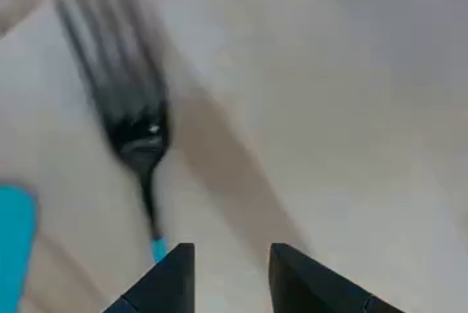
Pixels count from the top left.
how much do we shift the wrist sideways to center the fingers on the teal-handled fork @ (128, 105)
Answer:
Left by 0.033 meters.
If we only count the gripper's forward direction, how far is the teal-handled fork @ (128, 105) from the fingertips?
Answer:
0.039 meters.
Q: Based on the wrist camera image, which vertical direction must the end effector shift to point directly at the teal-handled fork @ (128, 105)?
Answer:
Up.
